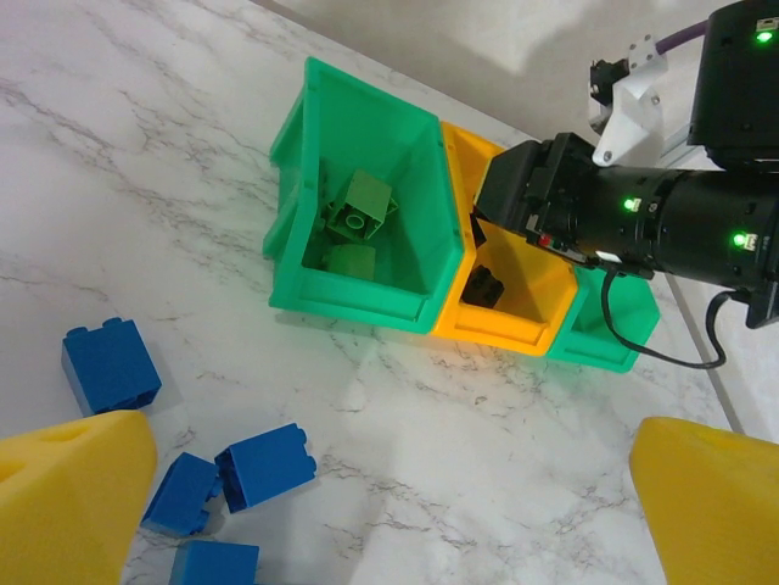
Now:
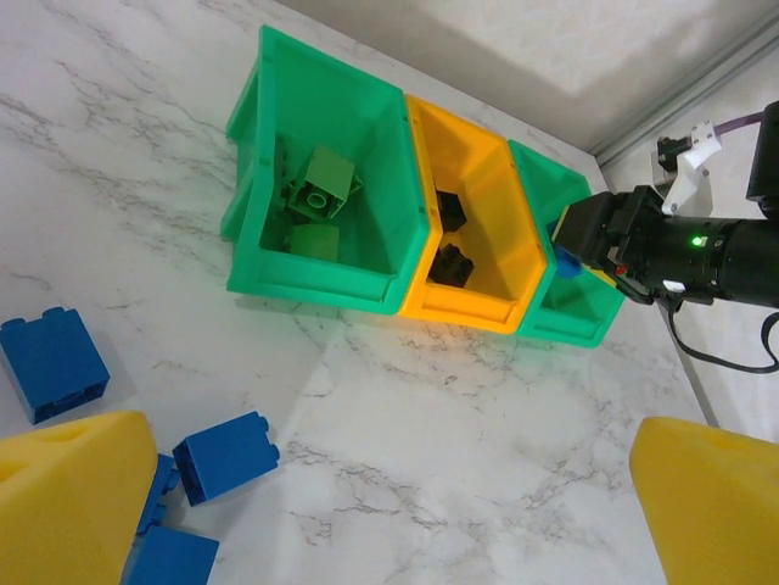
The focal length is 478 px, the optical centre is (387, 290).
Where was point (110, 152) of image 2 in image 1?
[163, 174]
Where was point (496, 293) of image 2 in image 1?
[526, 315]
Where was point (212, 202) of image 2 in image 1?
[255, 222]
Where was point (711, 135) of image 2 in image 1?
moved
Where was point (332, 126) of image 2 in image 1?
[370, 150]
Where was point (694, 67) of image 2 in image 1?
hidden
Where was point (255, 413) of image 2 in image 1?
[293, 425]
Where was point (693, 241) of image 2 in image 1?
moved
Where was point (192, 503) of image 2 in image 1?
[232, 511]
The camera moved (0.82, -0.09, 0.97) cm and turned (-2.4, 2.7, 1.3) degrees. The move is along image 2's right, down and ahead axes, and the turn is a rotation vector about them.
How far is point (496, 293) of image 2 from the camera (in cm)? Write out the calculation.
Match in image 1: (526, 315)
Lens distortion: small
Corrected for the turn = (526, 315) rotated by (2.4, -2.7, -1.3) degrees = (502, 292)
Disparity in x = 502 - 496 = 6 px, too small to triangulate
Depth: about 41.5 cm
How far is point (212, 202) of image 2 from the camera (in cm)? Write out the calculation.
Match in image 1: (255, 222)
Lens distortion: small
Corrected for the turn = (255, 222) rotated by (2.4, -2.7, -1.3) degrees = (228, 204)
Disparity in x = 228 - 212 = 16 px
Pixels from centre = 228 - 387 = -159 px
Depth = (focal length * move right - pixels from centre * move ahead) / disparity = (478 * 0.82 - (-159) * 0.97) / 16 = (391.96 - (-154.23)) / 16 = 546.19 / 16 = 34.1 cm
